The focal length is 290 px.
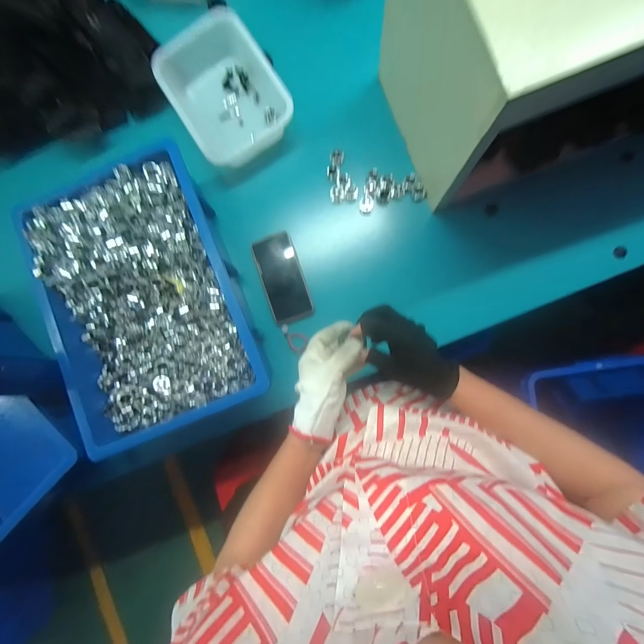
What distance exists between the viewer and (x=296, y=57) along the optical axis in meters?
0.711

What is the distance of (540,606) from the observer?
160 millimetres

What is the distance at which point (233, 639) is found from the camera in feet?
0.621

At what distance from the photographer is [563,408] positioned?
0.895 m

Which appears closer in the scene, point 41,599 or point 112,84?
point 112,84

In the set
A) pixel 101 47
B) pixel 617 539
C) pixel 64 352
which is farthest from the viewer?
pixel 101 47

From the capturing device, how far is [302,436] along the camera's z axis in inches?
13.92

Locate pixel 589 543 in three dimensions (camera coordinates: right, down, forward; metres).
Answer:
(0.172, 0.143, 0.188)

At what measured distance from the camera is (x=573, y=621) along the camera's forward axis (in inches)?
5.86

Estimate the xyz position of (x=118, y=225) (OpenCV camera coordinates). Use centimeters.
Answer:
(-36.0, -17.1, 51.5)

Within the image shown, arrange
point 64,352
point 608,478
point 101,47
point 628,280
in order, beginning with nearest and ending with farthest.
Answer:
point 608,478 → point 64,352 → point 101,47 → point 628,280

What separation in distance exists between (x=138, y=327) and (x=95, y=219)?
0.654 ft

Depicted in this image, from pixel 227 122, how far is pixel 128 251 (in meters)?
0.338

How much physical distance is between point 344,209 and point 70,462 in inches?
25.95

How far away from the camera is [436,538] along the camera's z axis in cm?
20.6

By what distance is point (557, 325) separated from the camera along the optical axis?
94.0 centimetres

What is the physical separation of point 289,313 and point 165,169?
0.327m

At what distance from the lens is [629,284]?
1.084 metres

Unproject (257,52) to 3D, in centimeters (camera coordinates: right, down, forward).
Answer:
(-12.3, -51.1, 55.3)

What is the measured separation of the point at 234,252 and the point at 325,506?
47.6cm

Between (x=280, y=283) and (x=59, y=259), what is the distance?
1.265ft

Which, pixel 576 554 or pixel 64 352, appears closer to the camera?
pixel 576 554

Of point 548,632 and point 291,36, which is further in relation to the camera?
point 291,36
